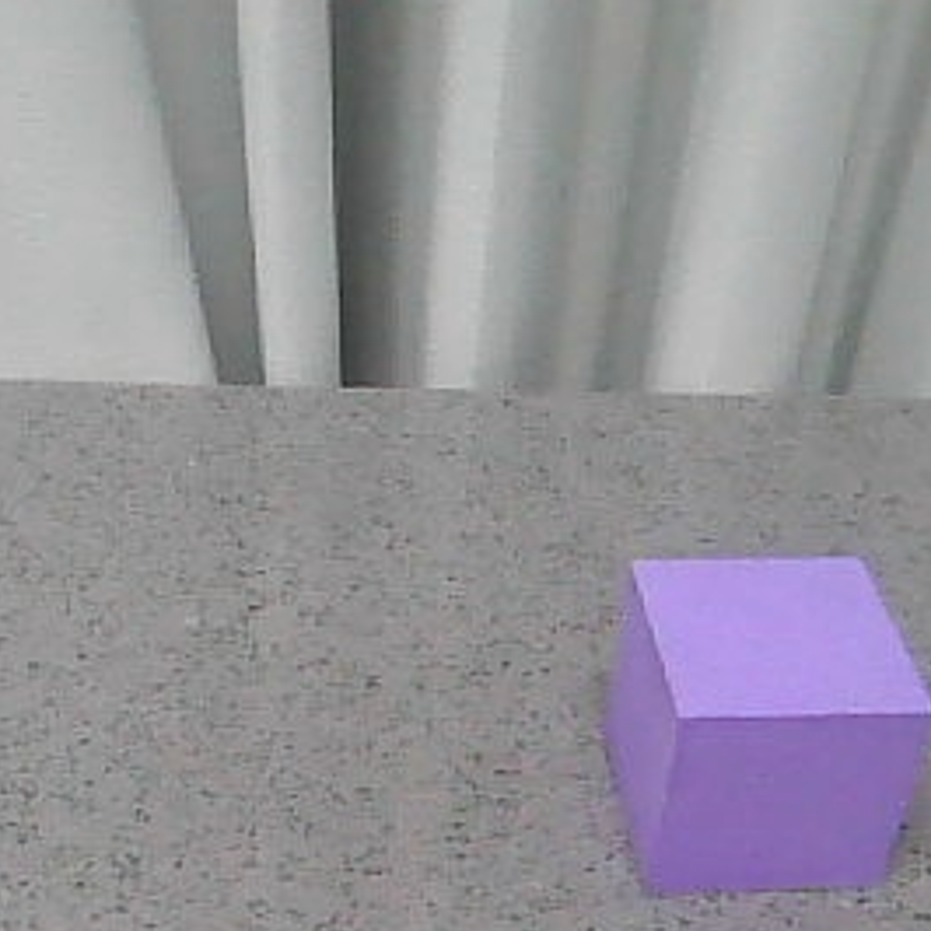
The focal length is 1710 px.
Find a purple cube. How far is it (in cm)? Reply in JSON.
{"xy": [771, 719], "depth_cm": 39.2}
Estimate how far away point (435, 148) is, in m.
0.579
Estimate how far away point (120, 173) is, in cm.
56.2
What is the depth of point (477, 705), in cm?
48.1
